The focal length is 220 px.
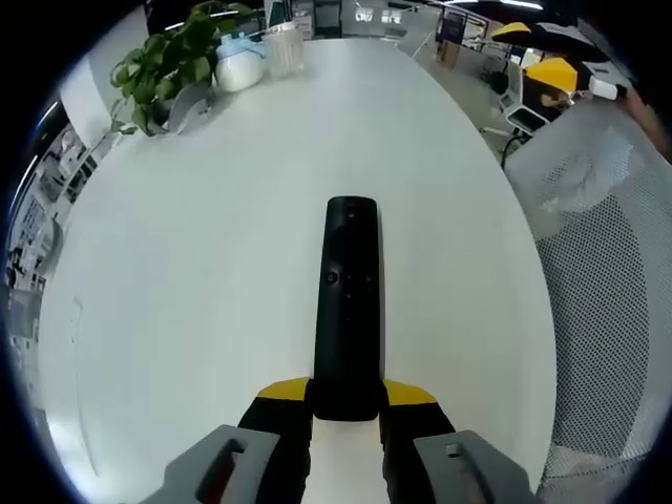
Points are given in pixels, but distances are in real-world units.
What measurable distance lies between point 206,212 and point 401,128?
0.242 meters

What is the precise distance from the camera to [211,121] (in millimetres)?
267

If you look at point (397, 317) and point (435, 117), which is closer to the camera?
point (397, 317)

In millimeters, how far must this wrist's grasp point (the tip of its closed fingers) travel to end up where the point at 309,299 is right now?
44

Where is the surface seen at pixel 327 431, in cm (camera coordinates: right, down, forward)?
(-1.3, 10.1, 11.2)

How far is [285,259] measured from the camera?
158 millimetres

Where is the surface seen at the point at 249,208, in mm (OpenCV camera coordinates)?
(-87, -54, 179)

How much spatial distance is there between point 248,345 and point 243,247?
7.7cm

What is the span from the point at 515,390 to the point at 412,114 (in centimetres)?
33.9

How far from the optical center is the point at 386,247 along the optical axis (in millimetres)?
162

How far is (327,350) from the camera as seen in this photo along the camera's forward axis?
0.115m

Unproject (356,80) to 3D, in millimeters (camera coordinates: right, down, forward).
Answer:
(18, -362, 311)

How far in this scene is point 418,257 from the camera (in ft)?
0.520

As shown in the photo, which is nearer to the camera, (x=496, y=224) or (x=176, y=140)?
(x=496, y=224)

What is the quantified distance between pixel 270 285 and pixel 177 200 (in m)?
0.171

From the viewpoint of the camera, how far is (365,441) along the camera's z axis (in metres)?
0.109

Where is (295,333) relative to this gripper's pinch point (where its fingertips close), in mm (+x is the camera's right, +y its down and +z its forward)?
(-31, -9, 13)

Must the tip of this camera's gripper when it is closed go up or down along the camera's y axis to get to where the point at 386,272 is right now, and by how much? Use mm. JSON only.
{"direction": "up", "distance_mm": 48}

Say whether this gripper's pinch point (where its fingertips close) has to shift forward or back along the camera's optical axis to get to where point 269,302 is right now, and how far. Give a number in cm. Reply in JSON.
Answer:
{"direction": "forward", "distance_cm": 2.1}

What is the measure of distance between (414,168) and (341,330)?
170mm

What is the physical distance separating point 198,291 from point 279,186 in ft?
0.383

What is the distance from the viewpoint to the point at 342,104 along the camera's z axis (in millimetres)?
259

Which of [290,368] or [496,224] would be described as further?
[496,224]

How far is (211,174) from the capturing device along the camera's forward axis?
0.665 feet

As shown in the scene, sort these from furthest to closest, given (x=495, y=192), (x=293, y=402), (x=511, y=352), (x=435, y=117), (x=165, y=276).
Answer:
(x=435, y=117) > (x=495, y=192) > (x=165, y=276) > (x=511, y=352) > (x=293, y=402)

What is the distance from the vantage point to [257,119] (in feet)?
0.820

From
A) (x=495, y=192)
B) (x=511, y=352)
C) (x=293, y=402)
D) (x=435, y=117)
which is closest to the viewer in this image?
(x=293, y=402)
